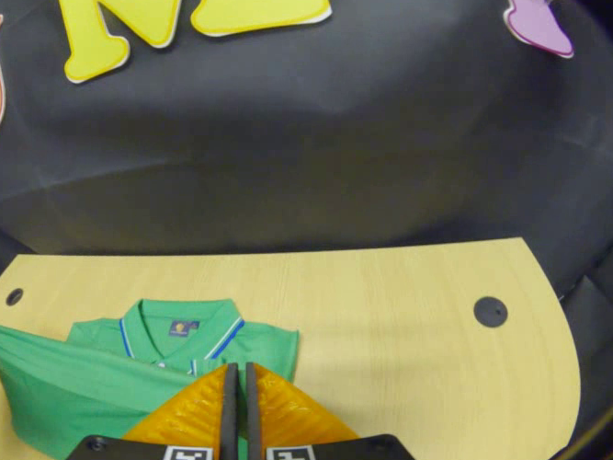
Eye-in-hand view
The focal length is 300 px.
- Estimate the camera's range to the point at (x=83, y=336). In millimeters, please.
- About 315 mm
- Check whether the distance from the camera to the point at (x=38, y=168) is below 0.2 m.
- No
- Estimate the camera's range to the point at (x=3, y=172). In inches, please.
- About 12.6 in
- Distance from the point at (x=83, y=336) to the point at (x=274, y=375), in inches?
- About 14.8 in
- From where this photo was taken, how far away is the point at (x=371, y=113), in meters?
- About 0.309 m
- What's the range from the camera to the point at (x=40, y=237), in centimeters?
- About 44.3 cm
